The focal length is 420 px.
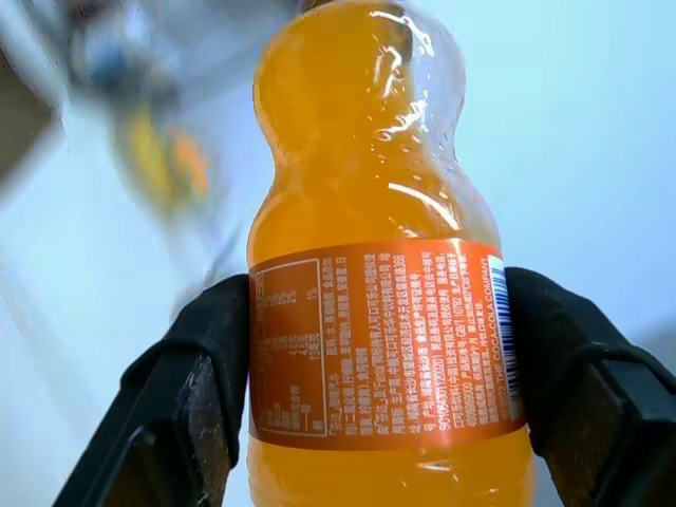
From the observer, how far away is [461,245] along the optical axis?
78mm

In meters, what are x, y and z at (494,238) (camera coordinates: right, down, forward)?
(0.034, -0.004, 0.088)

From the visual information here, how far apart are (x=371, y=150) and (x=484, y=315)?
0.043m

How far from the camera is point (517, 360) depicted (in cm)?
8.5

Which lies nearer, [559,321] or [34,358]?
[559,321]

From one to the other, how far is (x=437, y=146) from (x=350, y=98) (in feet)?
0.080

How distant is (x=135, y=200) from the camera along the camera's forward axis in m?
0.529

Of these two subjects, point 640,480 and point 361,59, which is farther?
point 361,59

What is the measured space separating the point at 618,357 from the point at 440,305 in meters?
0.028

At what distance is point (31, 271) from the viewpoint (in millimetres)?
311

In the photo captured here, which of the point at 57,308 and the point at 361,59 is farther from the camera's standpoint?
the point at 57,308

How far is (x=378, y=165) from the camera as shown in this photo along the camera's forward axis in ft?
0.295

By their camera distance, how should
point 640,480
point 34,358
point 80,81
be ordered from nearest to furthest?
1. point 640,480
2. point 34,358
3. point 80,81

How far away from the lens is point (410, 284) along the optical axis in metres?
0.073

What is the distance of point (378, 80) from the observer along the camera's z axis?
0.101 m

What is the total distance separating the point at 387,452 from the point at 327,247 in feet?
0.120

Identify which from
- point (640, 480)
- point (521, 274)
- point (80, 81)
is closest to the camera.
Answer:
point (640, 480)

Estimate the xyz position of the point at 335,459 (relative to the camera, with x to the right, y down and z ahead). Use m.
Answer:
(0.000, 0.034, 0.070)

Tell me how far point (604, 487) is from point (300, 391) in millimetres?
49

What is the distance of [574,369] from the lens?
67mm

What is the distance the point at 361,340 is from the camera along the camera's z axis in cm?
7.1

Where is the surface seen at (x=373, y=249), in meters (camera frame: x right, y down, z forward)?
(0.007, -0.001, 0.075)
